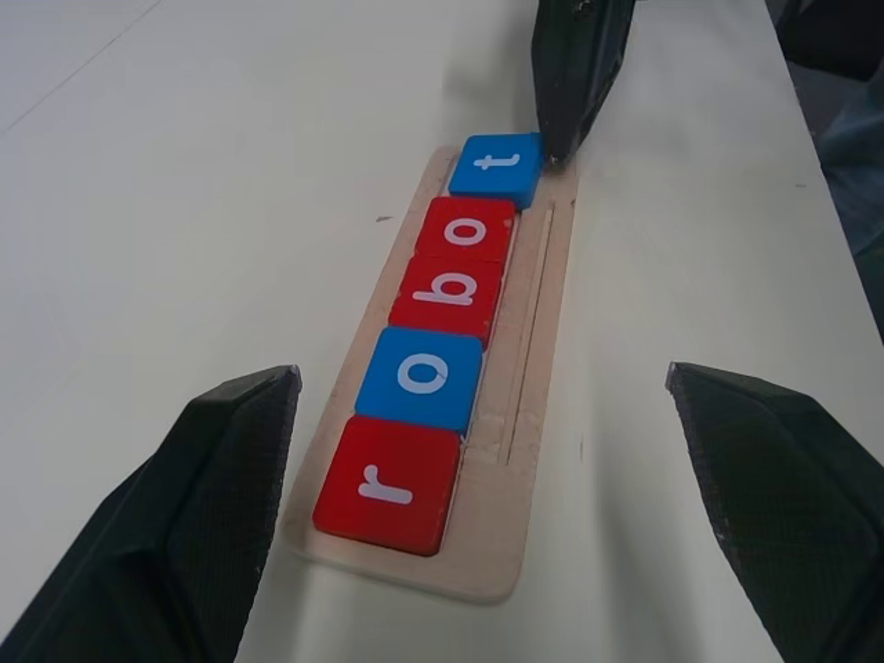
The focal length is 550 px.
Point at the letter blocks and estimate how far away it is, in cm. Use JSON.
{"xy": [439, 350], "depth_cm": 13.9}
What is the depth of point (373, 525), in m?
0.113
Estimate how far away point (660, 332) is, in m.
0.153
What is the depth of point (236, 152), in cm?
23.0
